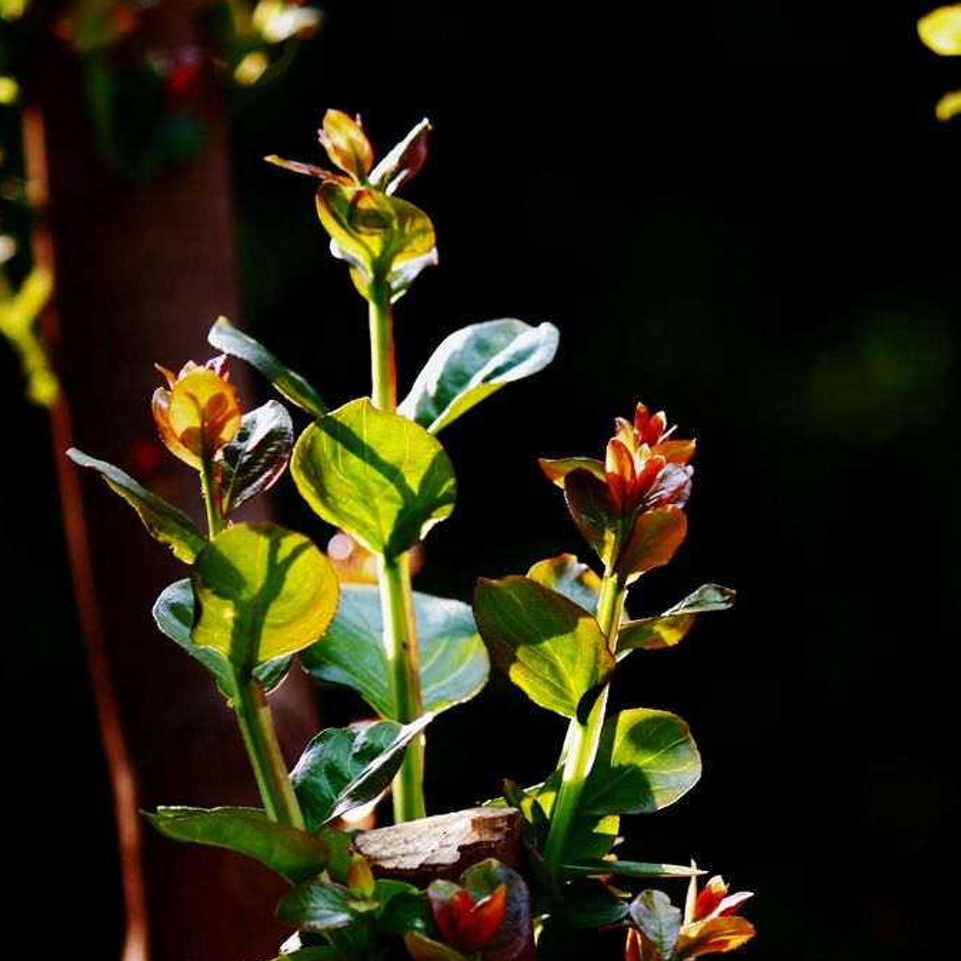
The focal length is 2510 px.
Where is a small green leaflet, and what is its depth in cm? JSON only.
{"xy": [369, 661], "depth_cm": 38.8}
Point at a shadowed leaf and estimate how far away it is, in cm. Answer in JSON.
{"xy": [149, 507], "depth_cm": 33.6}
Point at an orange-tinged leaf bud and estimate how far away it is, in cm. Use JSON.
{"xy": [197, 413], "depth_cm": 33.9}
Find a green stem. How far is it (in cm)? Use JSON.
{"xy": [396, 580], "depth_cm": 37.8}
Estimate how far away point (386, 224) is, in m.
0.360
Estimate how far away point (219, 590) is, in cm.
32.8
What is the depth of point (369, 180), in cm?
36.7
